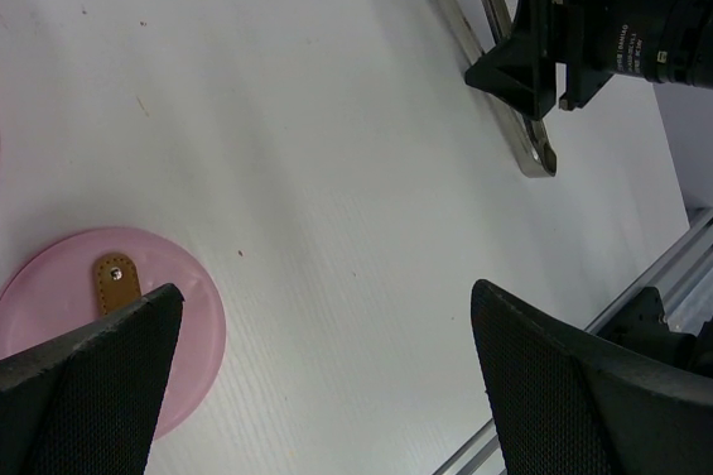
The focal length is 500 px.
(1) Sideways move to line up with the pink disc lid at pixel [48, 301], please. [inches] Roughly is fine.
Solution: Around 5 in to the left.
